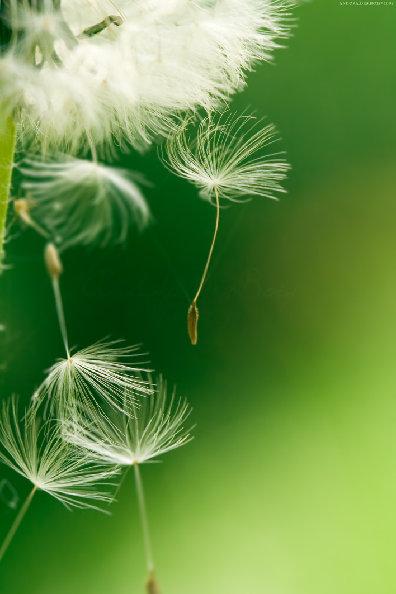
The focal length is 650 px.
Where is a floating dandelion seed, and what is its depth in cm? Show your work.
Pixel: (225, 169)
Endpoints: (192, 344), (234, 115)
Apparent size = √((234 - 192)² + (344 - 115)²) = 233 px
Actual size ≈ 1.8 cm
Depth = focal length · actual size / apparent size = 650 · 1.8 / 233 = 5.0 cm
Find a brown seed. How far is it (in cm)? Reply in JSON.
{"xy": [192, 322], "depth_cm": 4.8}
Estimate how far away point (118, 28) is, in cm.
4.4
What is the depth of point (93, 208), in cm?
5.4
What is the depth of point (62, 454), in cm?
4.9
